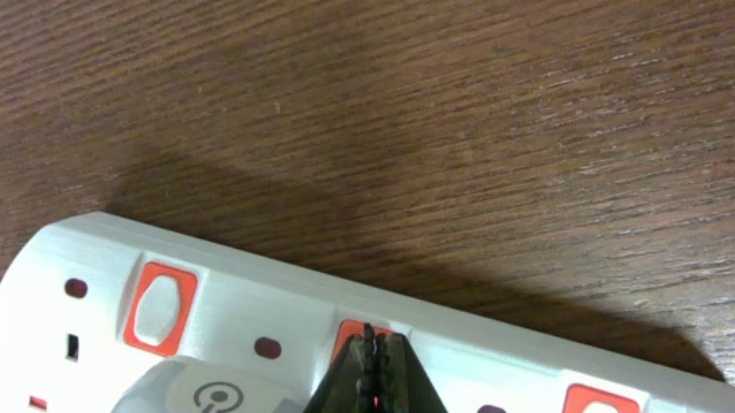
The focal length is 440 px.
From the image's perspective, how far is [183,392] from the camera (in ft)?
0.300

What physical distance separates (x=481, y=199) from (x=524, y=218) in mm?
12

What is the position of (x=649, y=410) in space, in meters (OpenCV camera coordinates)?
(0.062, 0.045, 0.096)

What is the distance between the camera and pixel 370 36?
116 millimetres

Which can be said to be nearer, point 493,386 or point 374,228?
point 493,386

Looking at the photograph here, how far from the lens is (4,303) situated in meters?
0.124

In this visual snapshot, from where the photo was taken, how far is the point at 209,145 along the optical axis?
131 millimetres

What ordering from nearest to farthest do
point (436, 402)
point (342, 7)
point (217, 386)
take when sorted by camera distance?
1. point (436, 402)
2. point (217, 386)
3. point (342, 7)

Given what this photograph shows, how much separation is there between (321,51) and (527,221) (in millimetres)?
72

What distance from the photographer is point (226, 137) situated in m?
0.129

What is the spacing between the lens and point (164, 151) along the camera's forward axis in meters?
0.134

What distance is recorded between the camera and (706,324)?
0.361ft

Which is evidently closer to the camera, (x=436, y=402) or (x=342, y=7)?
(x=436, y=402)

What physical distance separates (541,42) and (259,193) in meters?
0.087

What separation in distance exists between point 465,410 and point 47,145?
0.151m

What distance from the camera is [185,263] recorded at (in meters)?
0.114

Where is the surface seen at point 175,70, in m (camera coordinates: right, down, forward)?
(-0.057, -0.040, 0.129)

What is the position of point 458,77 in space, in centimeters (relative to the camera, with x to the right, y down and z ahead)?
(2.4, -3.4, 11.3)

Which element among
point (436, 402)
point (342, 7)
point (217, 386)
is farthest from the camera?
point (342, 7)

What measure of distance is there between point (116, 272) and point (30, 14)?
8.9cm

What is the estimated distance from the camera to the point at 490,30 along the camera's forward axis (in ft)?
0.358

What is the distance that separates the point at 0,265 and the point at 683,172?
216 millimetres
